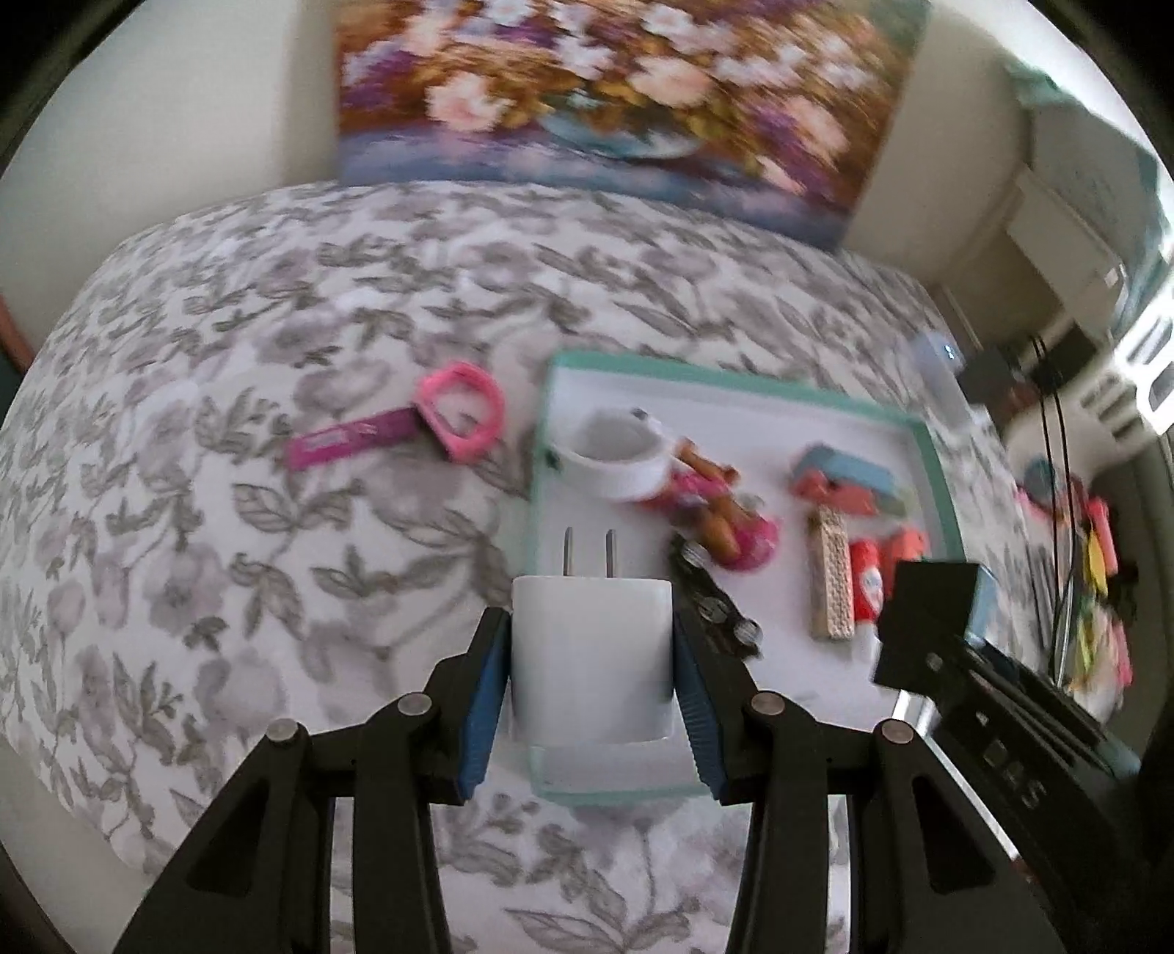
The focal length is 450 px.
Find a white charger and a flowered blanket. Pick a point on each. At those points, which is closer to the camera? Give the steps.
White charger: at (593, 641), depth ≈ 10.5 cm
Flowered blanket: at (344, 310), depth ≈ 28.8 cm
Compare the depths: 10.5 < 28.8
Answer: white charger
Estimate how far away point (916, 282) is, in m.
0.462
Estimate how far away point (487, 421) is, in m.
0.247
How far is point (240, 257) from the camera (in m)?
0.311
